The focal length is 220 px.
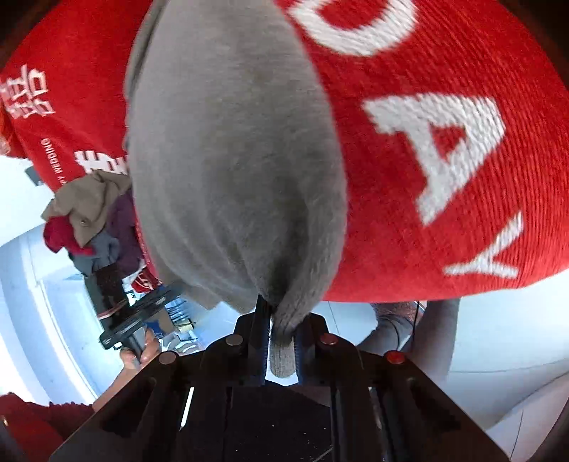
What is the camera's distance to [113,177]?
72.6 cm

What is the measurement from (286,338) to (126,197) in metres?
0.99

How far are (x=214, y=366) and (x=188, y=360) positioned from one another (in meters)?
0.01

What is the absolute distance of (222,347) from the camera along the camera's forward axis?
74mm

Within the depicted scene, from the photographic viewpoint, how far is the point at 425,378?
0.170 feet

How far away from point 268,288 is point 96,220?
3.552 ft

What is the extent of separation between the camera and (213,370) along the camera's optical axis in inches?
2.51

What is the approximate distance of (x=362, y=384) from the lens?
0.181 feet

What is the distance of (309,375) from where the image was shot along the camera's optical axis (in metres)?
0.07

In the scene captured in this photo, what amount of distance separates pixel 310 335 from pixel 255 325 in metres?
0.03

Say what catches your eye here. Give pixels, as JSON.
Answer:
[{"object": "red cloth", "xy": [445, 142]}, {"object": "grey garment", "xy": [231, 160]}]

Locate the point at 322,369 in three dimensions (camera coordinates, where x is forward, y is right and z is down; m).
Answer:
(0.070, 0.015, 0.047)

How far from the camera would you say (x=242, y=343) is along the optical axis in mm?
78

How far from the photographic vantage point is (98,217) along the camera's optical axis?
758 millimetres

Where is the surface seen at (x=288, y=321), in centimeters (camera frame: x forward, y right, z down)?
(9.3, 0.4, 3.6)
